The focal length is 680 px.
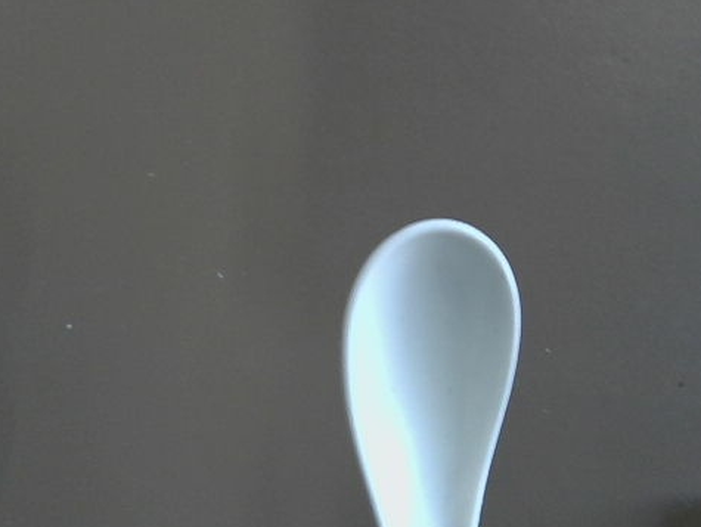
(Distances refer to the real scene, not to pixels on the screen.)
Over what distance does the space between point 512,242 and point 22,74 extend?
0.246 meters

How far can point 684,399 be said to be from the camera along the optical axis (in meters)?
0.250

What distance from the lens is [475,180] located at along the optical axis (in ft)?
0.903

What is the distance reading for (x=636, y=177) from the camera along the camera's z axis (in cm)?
26.0

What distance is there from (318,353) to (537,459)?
9.7 centimetres

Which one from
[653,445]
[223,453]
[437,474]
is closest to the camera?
[437,474]

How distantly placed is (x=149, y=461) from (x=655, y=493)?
0.678 feet

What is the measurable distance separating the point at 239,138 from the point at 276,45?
0.044 meters

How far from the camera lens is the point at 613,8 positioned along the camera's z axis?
0.877ft

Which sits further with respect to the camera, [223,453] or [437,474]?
[223,453]

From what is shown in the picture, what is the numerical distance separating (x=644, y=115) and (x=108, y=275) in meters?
0.238

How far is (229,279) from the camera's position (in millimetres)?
298

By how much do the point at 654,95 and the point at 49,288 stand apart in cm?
27.4

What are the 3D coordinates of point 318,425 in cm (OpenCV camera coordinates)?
(-1.3, 6.7, 28.3)

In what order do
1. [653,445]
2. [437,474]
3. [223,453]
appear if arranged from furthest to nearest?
[223,453] → [653,445] → [437,474]

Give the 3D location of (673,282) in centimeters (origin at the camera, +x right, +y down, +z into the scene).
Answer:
(12.2, 0.7, 25.4)

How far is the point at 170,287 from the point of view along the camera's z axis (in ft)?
1.000

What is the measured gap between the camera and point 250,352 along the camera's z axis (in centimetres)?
29.3

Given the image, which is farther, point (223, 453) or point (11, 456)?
point (11, 456)

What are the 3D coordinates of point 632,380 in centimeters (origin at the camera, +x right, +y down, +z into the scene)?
(10.6, 4.4, 25.5)

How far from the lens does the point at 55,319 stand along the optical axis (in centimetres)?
31.7

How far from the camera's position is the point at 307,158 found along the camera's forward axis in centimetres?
29.4

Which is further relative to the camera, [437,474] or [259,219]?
[259,219]
